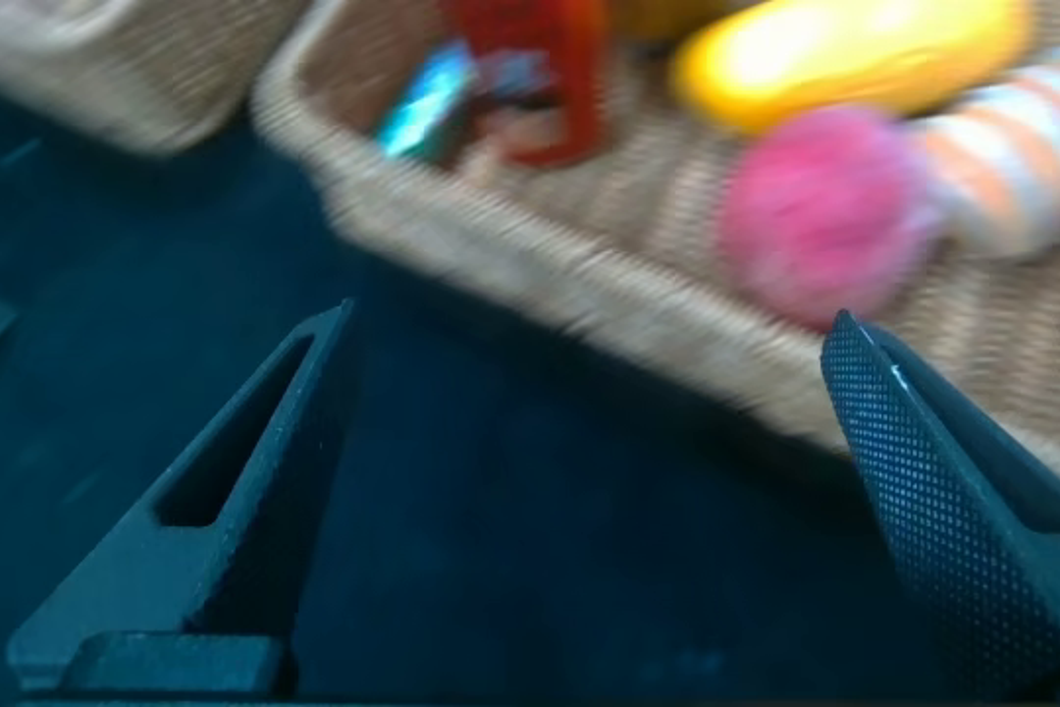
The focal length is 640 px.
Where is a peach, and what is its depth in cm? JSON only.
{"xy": [829, 213], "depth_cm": 18.6}
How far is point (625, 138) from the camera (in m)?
0.280
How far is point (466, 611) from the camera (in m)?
0.228
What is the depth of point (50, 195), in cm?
30.2
